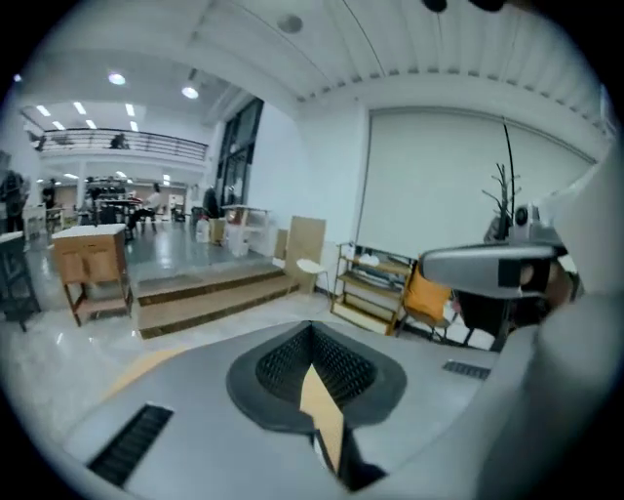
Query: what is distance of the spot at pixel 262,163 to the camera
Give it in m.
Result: 2.68 m
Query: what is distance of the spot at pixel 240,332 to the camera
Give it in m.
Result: 1.06 m
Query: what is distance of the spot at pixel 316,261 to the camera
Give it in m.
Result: 2.03 m
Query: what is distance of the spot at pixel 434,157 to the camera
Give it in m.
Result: 1.21 m
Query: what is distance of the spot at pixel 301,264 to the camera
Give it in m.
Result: 1.69 m
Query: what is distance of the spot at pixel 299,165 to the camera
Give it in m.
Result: 2.11 m
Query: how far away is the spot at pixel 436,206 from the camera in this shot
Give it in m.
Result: 1.28 m
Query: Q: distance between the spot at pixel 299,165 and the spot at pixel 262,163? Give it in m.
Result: 1.08 m
